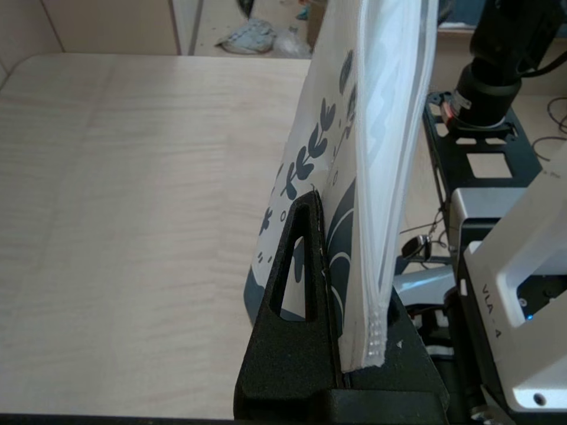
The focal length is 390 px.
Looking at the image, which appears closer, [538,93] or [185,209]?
[185,209]

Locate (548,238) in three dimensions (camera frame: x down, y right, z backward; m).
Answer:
(0.024, 0.241, -0.345)

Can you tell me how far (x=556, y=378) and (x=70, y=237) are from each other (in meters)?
0.43

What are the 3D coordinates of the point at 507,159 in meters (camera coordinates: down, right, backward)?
(-0.080, 0.334, -0.570)

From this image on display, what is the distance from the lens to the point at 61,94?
38.3 centimetres

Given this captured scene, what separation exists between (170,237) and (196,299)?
5.6cm

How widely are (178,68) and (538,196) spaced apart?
0.38 metres

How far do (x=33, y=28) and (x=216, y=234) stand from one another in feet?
1.03

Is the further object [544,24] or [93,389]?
[544,24]

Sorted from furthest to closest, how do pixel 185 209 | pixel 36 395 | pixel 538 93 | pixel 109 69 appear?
1. pixel 538 93
2. pixel 109 69
3. pixel 185 209
4. pixel 36 395

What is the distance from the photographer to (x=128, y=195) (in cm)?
31.4

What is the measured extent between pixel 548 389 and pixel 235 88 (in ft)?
1.41

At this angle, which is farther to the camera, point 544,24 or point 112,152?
point 544,24

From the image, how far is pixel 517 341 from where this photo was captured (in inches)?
14.10

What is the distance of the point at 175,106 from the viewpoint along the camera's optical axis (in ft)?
1.25

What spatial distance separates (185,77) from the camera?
1.343ft

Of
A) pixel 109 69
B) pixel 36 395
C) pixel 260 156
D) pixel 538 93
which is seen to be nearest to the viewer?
pixel 36 395

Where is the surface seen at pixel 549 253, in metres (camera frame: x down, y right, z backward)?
(0.040, 0.257, -0.365)

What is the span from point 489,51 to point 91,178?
0.52 meters

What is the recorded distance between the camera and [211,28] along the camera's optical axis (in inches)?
70.44

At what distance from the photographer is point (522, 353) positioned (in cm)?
34.5

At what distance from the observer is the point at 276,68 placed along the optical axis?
16.82 inches

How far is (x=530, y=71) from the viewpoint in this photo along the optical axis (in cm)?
53.0
